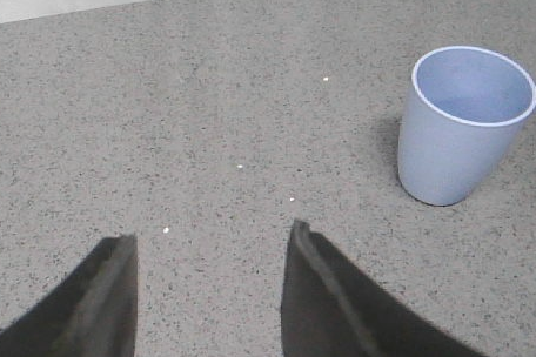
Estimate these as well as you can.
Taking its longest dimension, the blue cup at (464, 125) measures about 11.8 centimetres.
